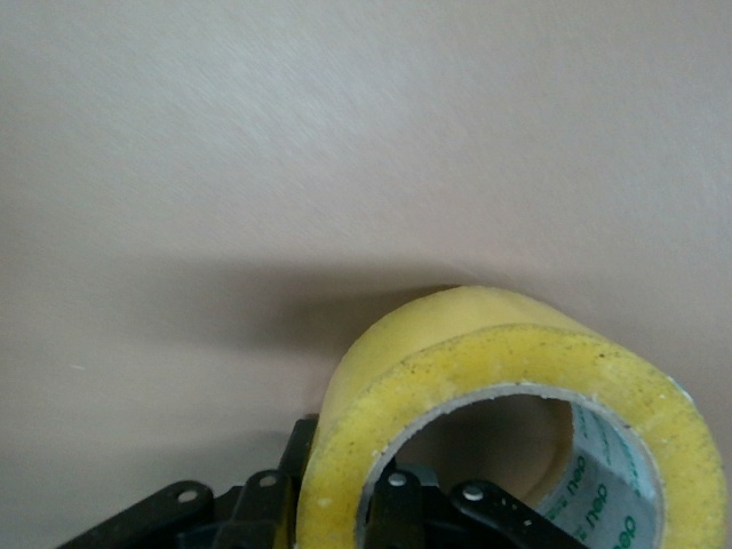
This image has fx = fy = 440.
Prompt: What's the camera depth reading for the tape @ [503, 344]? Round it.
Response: 10 centimetres

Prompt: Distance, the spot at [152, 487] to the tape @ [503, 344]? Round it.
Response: 14 centimetres

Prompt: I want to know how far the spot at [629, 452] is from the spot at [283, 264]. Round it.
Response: 11 centimetres

